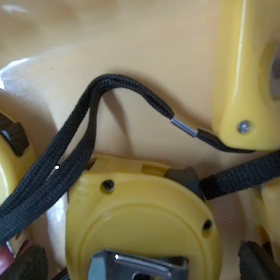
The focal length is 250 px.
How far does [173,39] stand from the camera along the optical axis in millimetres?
99

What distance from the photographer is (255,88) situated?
3.24 inches

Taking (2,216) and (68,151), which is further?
(68,151)

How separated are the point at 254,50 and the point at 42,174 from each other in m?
0.083

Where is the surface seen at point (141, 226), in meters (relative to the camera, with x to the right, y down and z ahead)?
(0.001, 0.027, 0.086)

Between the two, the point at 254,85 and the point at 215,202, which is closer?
the point at 254,85

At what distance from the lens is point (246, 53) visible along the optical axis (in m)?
0.079

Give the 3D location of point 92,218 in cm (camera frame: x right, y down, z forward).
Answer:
(-1.7, 2.5, 8.8)

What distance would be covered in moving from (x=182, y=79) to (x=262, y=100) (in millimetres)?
33

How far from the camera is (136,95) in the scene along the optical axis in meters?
0.105

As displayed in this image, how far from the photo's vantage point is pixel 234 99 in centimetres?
8.4

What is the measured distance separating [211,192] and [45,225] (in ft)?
0.260

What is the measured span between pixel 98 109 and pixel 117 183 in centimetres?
3.4

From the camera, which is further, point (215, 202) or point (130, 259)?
point (215, 202)

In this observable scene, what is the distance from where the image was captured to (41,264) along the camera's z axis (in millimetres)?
92

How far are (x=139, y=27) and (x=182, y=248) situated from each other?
79mm

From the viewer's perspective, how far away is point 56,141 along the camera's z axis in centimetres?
9.2

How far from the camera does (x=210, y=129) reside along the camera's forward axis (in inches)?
4.26

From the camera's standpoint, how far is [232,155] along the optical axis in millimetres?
111

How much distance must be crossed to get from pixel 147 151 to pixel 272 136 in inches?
2.00

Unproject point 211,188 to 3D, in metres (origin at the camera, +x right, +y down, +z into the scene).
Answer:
(0.030, 0.019, 0.105)
